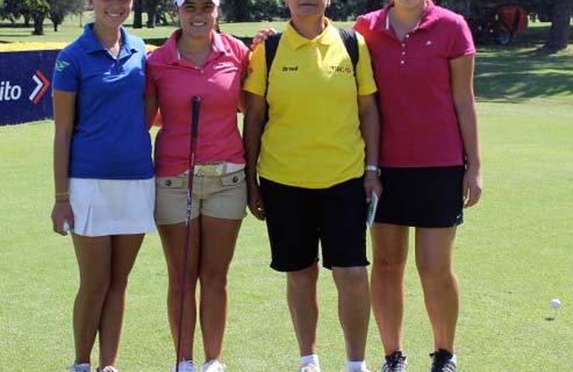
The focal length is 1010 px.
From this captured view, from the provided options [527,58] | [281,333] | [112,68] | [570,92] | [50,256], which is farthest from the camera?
[527,58]

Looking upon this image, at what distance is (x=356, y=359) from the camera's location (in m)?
4.64

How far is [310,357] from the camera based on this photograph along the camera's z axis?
479cm

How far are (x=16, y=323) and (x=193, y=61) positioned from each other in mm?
2192

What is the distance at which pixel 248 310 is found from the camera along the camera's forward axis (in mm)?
6111

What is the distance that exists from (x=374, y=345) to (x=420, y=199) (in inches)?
44.1

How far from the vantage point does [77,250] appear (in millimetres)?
4612

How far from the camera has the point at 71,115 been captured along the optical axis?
14.5 feet

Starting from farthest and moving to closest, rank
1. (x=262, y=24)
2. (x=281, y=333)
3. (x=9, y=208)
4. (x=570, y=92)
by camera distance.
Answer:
(x=262, y=24)
(x=570, y=92)
(x=9, y=208)
(x=281, y=333)

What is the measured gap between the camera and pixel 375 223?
4.88 m

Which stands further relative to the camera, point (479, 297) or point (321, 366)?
point (479, 297)

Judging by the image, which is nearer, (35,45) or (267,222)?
(267,222)

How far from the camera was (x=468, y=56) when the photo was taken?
4.64 m

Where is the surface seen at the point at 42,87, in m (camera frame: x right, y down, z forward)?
(-4.18, -1.68, 17.22)

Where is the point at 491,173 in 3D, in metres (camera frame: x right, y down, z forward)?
(2.42, -0.14, 11.89)

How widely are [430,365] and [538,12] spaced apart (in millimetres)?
66486

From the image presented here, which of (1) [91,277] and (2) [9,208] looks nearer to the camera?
(1) [91,277]

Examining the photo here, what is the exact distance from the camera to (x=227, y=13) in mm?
64093

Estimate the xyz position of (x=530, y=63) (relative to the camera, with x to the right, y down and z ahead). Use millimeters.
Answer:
(7597, -3817, 31301)

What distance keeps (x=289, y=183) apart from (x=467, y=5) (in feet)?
188

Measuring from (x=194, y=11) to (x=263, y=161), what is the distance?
0.75 metres

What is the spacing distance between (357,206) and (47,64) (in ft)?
44.6

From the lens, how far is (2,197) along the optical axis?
1025cm
